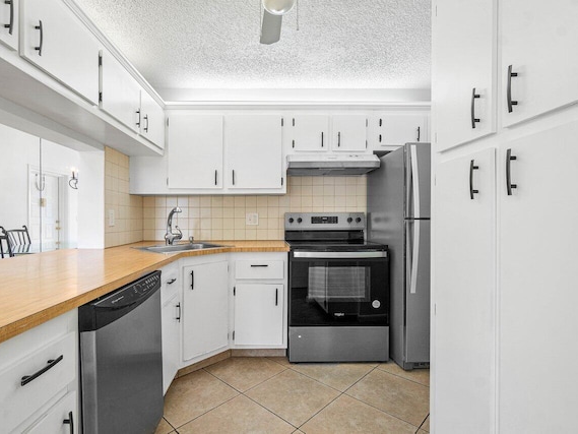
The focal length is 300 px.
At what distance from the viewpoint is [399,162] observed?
2272 mm

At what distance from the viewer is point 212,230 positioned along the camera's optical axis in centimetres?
299

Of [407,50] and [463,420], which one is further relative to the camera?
[407,50]

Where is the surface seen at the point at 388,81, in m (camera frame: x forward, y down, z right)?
(2.85, -1.29, 0.95)

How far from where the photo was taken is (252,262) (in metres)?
2.40

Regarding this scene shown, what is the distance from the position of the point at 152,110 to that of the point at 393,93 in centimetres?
226

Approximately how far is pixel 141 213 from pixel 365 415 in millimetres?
2550

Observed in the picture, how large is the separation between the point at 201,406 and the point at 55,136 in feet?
6.17

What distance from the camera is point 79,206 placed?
7.56ft

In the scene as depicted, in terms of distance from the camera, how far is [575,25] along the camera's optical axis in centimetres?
63

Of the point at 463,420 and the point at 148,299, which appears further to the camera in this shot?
the point at 148,299

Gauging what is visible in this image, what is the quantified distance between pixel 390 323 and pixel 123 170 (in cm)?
258

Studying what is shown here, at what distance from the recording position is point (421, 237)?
2.16m

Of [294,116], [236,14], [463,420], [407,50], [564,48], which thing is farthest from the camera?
[294,116]

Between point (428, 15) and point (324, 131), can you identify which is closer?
point (428, 15)

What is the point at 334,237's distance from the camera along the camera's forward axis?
2969 mm

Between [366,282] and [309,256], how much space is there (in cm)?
49

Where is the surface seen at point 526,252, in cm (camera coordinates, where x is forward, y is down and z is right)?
(76, 9, 61)

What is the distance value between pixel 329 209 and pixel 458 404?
2.10m

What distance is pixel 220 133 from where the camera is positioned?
8.88 feet

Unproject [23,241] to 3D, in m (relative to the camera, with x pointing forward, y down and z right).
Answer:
(4.58, 0.37, -4.02)

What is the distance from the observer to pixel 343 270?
232 cm

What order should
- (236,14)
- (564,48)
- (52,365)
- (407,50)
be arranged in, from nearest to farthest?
(564,48) < (52,365) < (236,14) < (407,50)
